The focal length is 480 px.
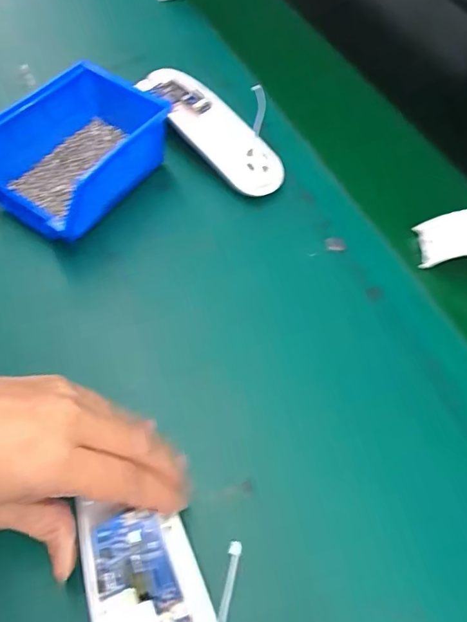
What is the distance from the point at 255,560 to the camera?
36.6cm

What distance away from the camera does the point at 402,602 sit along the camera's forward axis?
1.103ft

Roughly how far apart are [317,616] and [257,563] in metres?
0.047

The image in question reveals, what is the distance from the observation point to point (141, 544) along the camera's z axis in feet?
0.903

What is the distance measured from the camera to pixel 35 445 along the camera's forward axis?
23.4cm

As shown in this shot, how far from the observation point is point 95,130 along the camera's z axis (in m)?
0.437

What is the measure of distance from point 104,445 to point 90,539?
55mm

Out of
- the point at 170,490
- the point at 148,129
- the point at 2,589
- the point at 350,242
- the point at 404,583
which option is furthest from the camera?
the point at 350,242

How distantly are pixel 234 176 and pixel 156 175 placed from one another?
75 millimetres

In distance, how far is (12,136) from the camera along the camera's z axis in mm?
385

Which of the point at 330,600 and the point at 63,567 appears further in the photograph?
the point at 330,600

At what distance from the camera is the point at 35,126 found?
15.57 inches

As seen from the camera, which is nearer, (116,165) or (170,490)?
(170,490)

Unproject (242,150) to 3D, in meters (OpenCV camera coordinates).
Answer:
(0.007, -0.153, 0.414)

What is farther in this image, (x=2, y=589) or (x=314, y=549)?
(x=314, y=549)

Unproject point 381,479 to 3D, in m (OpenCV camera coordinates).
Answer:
(0.104, 0.109, 0.369)

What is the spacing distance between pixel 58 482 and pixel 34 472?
0.040ft

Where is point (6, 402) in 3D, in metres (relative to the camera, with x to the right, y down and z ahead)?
(-0.111, 0.039, 0.246)

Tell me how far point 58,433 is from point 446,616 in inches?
9.95

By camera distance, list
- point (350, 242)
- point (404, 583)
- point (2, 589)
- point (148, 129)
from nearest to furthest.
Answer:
1. point (2, 589)
2. point (404, 583)
3. point (148, 129)
4. point (350, 242)

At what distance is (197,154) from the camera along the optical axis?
0.419 metres

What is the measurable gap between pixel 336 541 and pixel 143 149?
0.326 m

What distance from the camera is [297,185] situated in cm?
44.1
